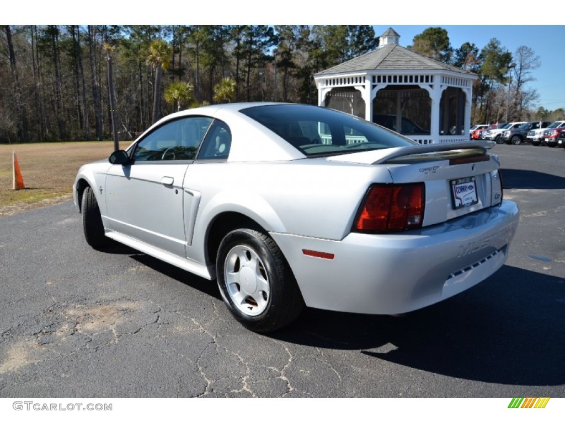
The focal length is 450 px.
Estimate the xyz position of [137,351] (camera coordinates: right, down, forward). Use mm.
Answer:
(-946, 910, 2916)

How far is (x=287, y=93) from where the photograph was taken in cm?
6369

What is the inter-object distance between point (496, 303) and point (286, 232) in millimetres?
2009

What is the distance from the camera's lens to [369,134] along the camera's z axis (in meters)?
3.78

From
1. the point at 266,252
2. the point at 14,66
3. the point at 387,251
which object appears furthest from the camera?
the point at 14,66

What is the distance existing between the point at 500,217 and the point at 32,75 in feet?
223

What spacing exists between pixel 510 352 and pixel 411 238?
3.64ft

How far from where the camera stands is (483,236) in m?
2.82

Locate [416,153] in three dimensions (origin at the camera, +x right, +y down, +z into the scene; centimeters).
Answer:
(84, -36, 281)

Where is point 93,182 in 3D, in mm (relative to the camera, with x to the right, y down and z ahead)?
(-2023, -316, 4797)

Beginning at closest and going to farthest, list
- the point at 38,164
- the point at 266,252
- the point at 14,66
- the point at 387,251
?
the point at 387,251, the point at 266,252, the point at 38,164, the point at 14,66

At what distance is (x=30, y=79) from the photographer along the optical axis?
5797cm

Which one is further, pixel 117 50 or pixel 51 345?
pixel 117 50

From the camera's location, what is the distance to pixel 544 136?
1165 inches

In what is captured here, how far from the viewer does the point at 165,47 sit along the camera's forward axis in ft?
108

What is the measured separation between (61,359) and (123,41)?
63557mm

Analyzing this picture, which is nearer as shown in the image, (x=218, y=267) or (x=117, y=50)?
(x=218, y=267)

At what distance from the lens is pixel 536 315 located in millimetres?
3369

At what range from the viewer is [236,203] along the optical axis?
9.93ft

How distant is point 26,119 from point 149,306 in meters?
63.3

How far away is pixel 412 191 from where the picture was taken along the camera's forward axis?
99.6 inches

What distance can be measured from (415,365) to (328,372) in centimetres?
54

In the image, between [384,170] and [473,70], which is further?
[473,70]
